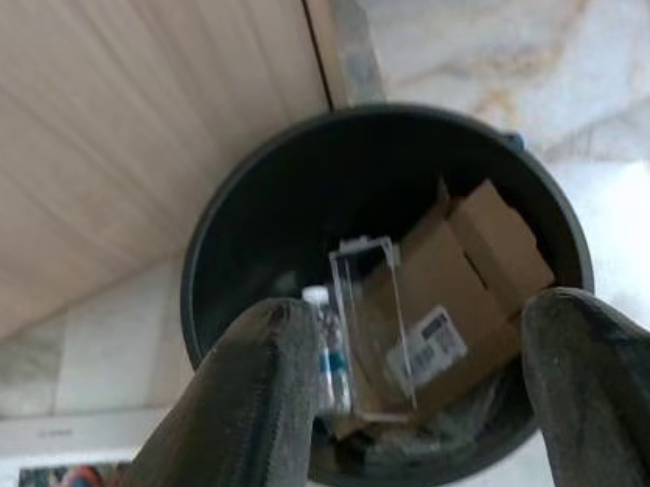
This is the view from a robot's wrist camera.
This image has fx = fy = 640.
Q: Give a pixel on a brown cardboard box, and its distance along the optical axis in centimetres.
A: (468, 263), 53.2 cm
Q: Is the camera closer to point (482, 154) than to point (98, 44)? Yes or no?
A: No
